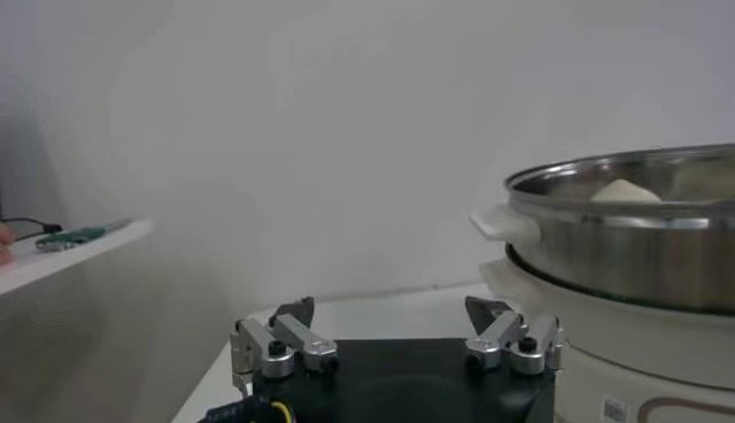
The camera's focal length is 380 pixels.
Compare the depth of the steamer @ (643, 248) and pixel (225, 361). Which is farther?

Pixel (225, 361)

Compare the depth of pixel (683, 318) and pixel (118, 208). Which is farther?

Pixel (118, 208)

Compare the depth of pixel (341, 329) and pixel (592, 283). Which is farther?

Pixel (341, 329)

